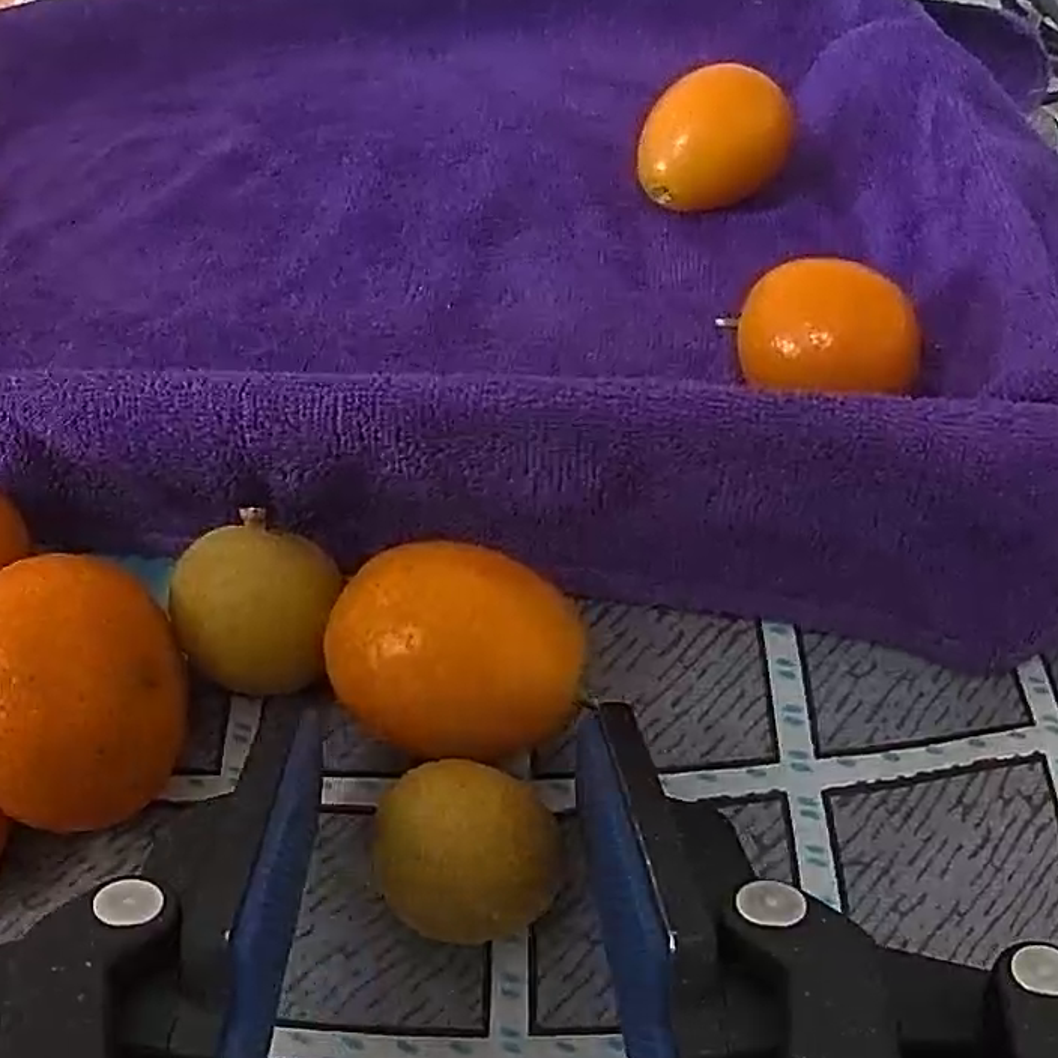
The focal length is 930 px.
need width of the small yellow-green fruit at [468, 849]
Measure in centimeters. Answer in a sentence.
The physical width of the small yellow-green fruit at [468, 849] comes out to 2.4 centimeters.

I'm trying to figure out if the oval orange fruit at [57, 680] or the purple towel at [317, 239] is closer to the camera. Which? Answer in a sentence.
For the oval orange fruit at [57, 680] versus the purple towel at [317, 239], closer to the camera is the oval orange fruit.

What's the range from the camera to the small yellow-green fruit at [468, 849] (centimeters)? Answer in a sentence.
The z-distance from the camera to the small yellow-green fruit at [468, 849] is 10.7 centimeters.

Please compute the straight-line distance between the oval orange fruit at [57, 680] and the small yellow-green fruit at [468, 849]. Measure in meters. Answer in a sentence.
The direct distance between the oval orange fruit at [57, 680] and the small yellow-green fruit at [468, 849] works out to 0.057 meters.

